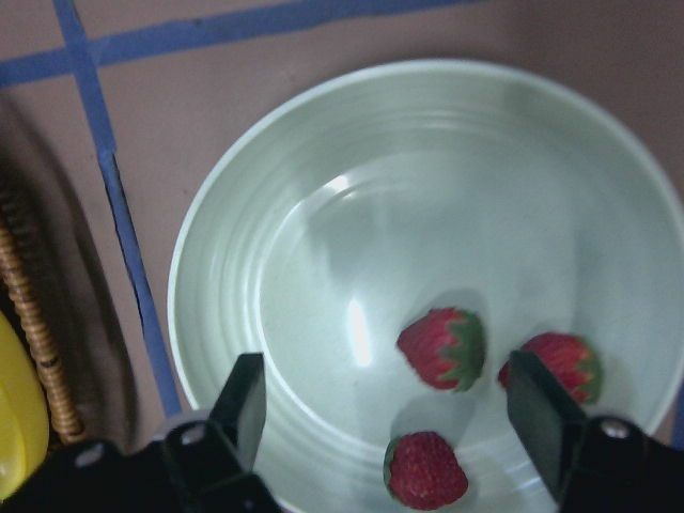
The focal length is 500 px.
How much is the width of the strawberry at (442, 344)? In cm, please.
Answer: 3.1 centimeters
